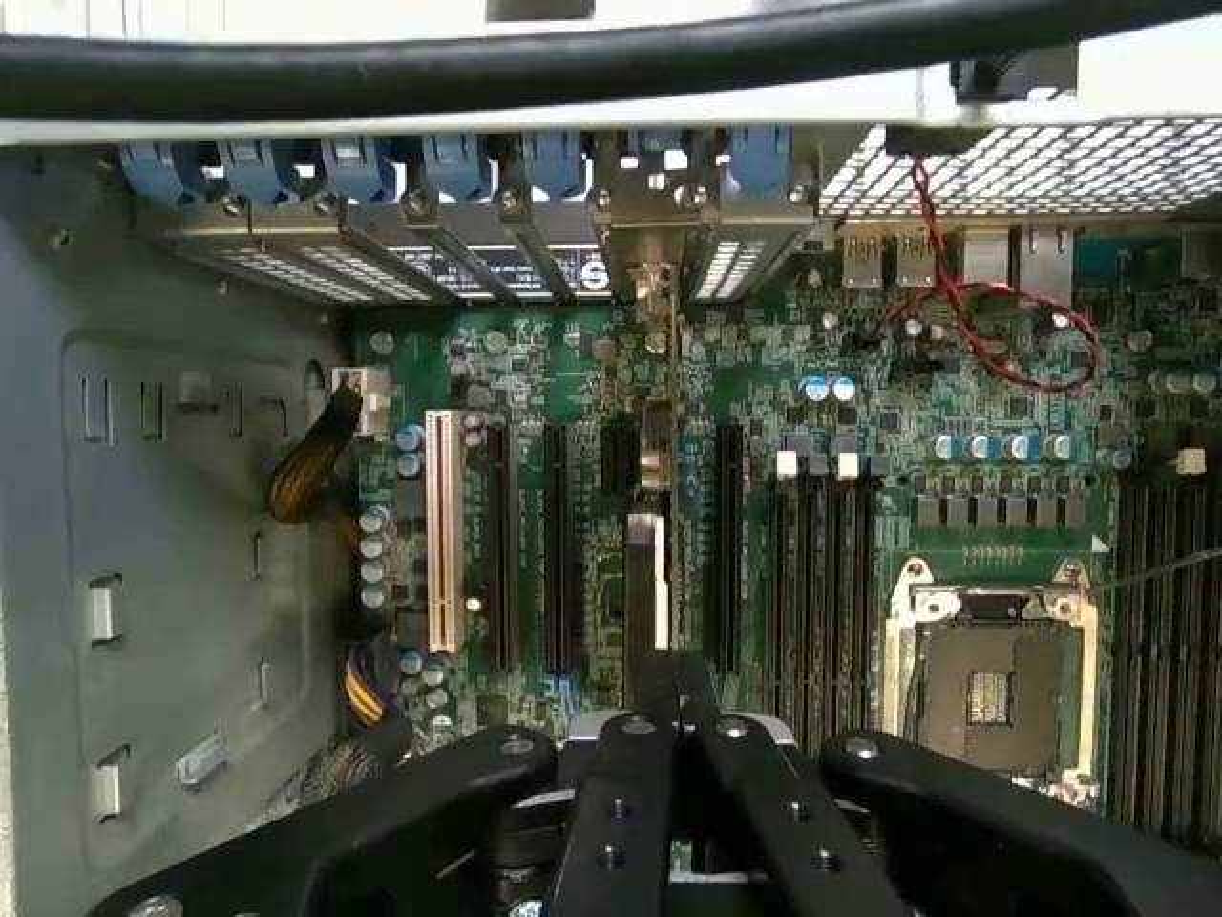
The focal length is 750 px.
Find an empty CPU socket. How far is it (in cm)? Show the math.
Position in the image: (993, 688)
Opposite edges: (887, 671), (1097, 673)
Apparent size = √((1097 - 887)² + (673 - 671)²) = 210 px
Real size ≈ 7.6 cm
Distance = focal length × real size / apparent size = 750 × 7.6 / 210 = 27.1 cm
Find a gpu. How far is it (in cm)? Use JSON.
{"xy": [650, 556], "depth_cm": 20.0}
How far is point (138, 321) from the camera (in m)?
0.167
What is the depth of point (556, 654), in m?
0.274
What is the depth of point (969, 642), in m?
0.268
